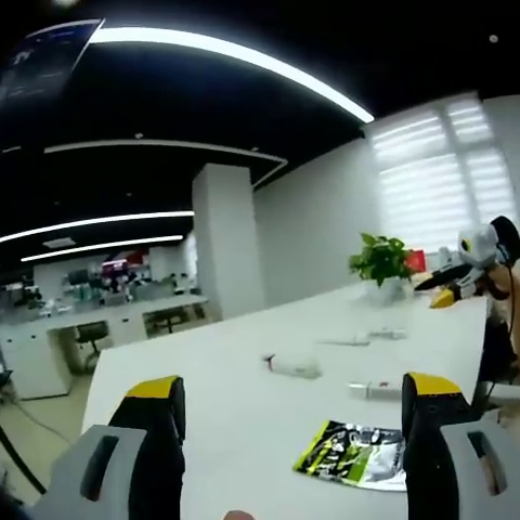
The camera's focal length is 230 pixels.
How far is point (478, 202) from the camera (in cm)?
164.9
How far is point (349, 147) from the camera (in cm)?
264.2
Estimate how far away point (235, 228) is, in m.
2.908
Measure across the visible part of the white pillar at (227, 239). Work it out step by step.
True size ≈ 81.0 cm
Endpoints: (197, 243), (256, 236)
Size in pixels = sqrt((256 - 197)^2 + (243 - 236)^2) = 59 px
